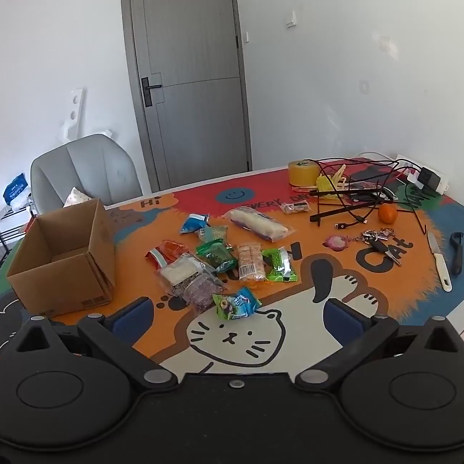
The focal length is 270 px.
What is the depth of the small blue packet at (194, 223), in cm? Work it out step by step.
Real size ≈ 4.8 cm
Edge pixels: (183, 223), (207, 223)
Apparent size = 207 - 183 = 24 px
Distance = focal length × real size / apparent size = 270 × 4.8 / 24 = 54.0 cm
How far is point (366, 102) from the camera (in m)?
0.805
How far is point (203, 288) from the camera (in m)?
0.354
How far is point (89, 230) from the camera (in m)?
0.493
